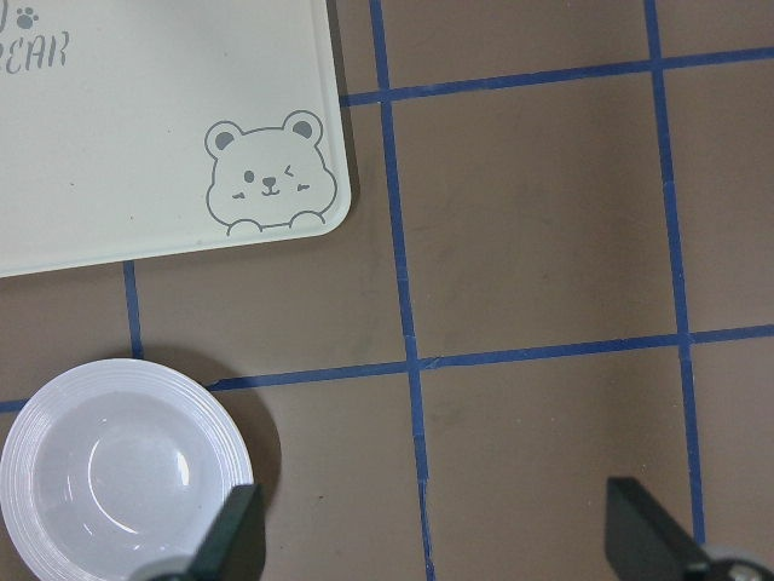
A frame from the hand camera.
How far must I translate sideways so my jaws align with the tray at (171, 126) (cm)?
20.7 cm to the left.
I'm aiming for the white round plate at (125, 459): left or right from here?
Left.
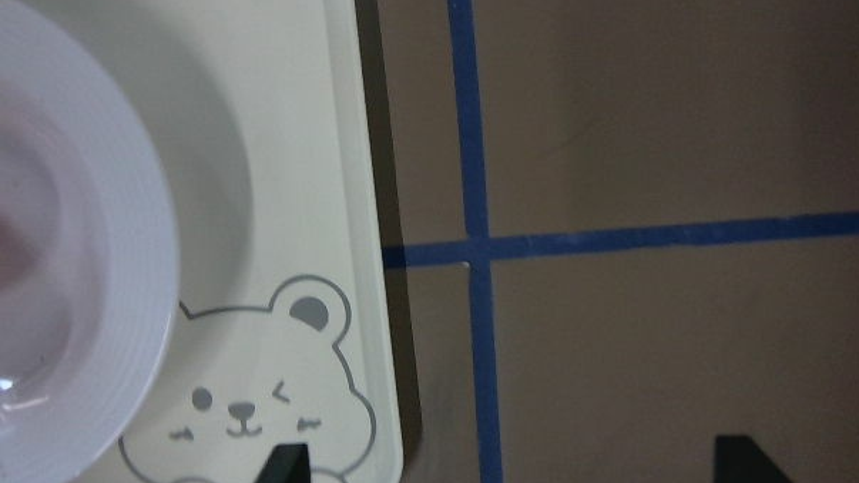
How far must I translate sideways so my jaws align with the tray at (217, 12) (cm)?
11.7 cm to the left.
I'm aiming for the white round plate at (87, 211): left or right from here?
Left.
